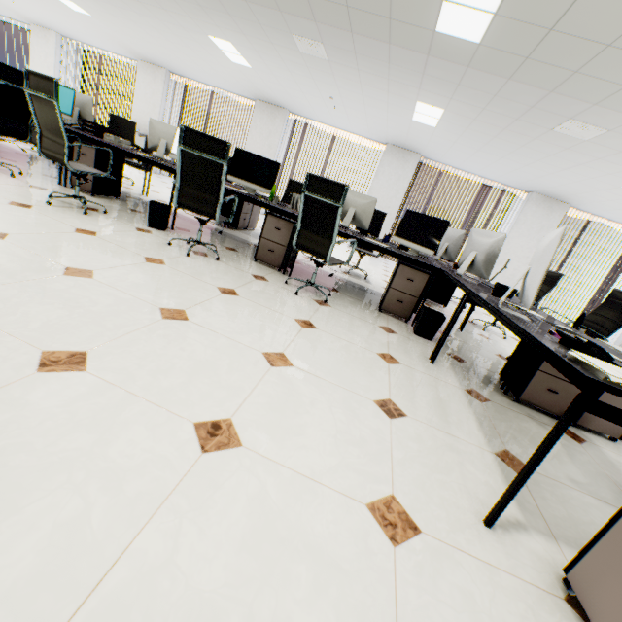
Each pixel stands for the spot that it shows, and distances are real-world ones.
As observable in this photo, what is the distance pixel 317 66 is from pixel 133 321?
5602mm

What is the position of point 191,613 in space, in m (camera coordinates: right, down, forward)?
(-0.28, 0.72, 0.74)

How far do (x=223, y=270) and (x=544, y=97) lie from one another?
441 cm

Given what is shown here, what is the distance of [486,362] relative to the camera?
3.39m

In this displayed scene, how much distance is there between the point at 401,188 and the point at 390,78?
4.24 metres

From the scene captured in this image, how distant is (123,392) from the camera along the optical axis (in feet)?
4.26

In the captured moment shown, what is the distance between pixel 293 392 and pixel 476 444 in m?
1.13

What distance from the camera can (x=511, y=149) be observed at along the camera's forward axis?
19.0ft

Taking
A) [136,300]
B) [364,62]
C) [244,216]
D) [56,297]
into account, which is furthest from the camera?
[244,216]

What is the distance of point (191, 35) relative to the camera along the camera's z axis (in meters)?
5.97

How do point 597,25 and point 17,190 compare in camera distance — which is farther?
point 17,190

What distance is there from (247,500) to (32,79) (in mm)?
4127

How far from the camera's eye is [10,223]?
2520 mm

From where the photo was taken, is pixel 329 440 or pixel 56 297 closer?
pixel 329 440

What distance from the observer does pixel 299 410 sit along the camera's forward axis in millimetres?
1573

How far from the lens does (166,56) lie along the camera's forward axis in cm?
804

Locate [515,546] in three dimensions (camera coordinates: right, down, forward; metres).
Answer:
(0.82, 0.94, 1.25)

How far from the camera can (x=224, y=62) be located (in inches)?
270

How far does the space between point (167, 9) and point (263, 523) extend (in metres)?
7.47

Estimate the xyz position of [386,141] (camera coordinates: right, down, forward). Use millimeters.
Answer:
(2038, -4588, 8414)

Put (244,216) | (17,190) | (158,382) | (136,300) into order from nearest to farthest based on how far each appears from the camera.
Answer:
(158,382) < (136,300) < (17,190) < (244,216)

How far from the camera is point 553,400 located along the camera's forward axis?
2537 millimetres

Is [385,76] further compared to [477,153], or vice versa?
[477,153]
